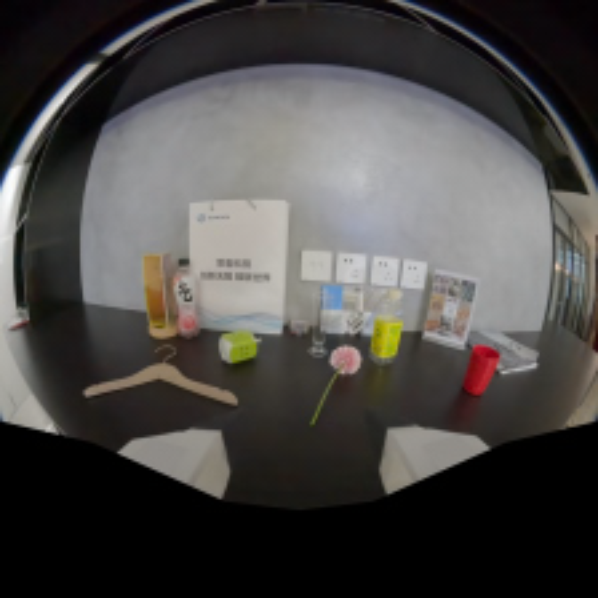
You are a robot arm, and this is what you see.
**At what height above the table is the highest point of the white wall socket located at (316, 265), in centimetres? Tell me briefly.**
Its top is 22.5 centimetres up.

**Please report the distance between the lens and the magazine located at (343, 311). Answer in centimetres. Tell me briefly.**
The camera is 66.7 centimetres from the magazine located at (343, 311).

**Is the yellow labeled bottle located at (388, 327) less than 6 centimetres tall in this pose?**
No

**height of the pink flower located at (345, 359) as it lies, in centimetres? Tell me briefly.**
I'd say 5.1 centimetres.

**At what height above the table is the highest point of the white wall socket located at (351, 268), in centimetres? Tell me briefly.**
It reaches 22.1 centimetres.

